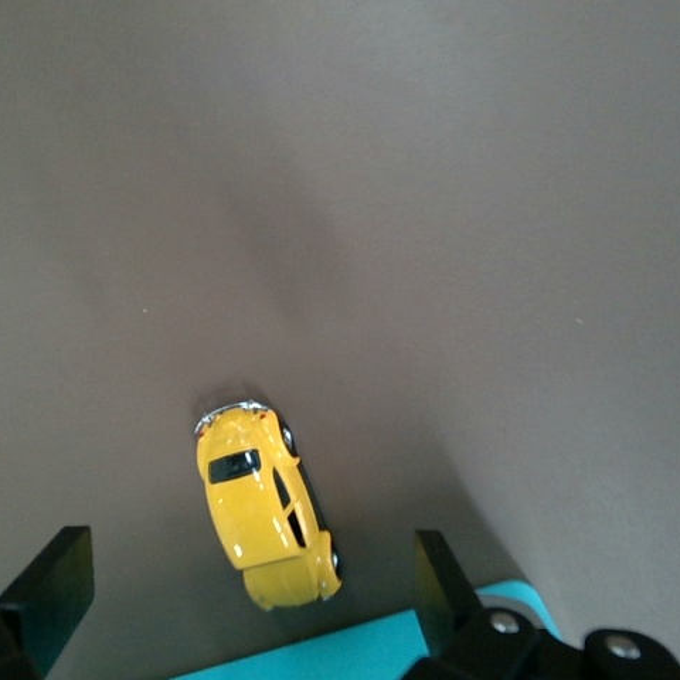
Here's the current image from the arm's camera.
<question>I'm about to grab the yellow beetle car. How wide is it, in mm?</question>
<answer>about 51 millimetres</answer>
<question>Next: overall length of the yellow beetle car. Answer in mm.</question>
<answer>about 104 millimetres</answer>
